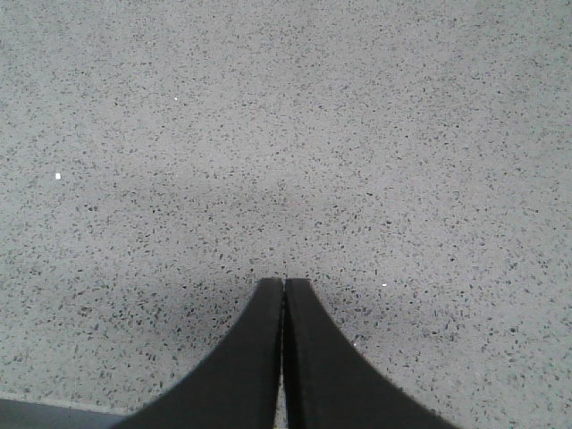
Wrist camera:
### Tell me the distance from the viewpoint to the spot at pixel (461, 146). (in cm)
32.5cm

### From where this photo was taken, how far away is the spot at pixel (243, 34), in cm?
38.1cm

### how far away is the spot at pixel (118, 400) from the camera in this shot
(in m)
0.242m

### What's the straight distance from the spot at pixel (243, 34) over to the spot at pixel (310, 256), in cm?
21.2cm

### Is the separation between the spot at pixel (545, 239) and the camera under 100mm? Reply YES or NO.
NO

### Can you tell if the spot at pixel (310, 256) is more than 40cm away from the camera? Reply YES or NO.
NO

